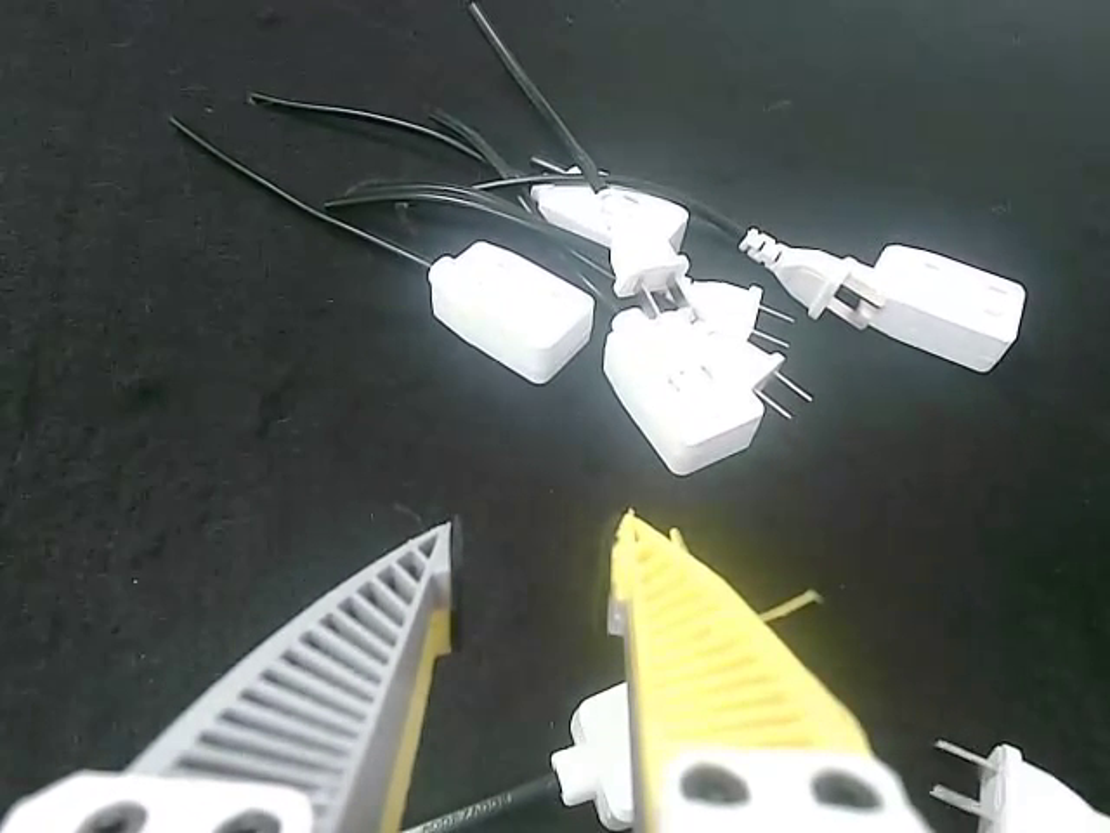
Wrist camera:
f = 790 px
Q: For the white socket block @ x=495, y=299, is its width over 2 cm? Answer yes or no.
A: Yes
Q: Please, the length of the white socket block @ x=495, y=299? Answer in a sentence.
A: The longest measurement of the white socket block @ x=495, y=299 is around 5.6 cm.
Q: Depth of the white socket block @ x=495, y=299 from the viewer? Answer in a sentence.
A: In camera coordinates, the white socket block @ x=495, y=299 has a depth of 25.4 cm.
